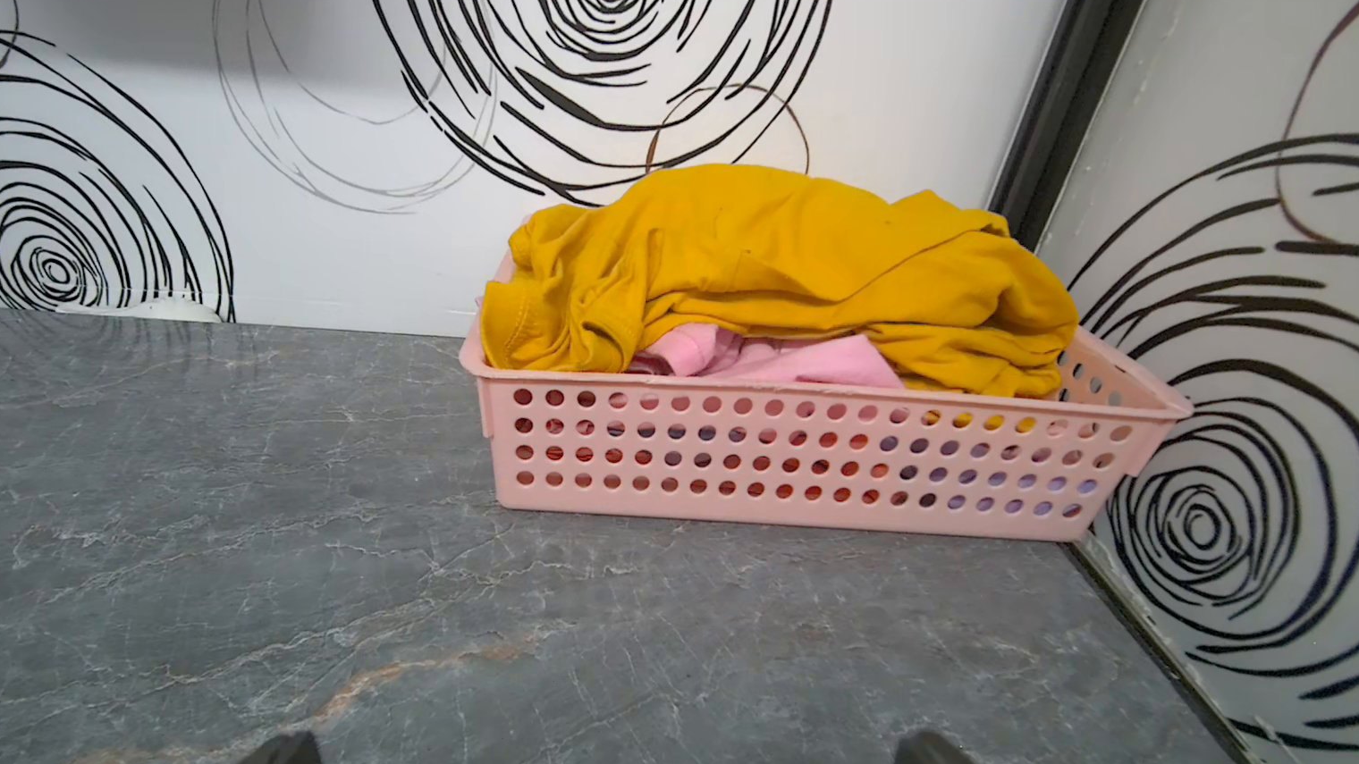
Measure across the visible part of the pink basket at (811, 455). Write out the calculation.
True size ≈ 31.8 cm
Opposite edges: (484, 431), (1164, 436)
Size in pixels = √((1164 − 484)² + (436 − 431)²) = 680 px
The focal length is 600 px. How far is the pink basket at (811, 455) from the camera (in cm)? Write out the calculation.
Depth = focal length × true size / size in pixels = 600 × 31.8 / 680 = 28.1 cm
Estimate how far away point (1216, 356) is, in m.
0.31
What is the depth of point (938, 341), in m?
0.31
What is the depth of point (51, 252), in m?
0.50
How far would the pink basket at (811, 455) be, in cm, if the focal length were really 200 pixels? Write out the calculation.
Depth = focal length × true size / size in pixels = 200 × 31.8 / 680 = 9.4 cm
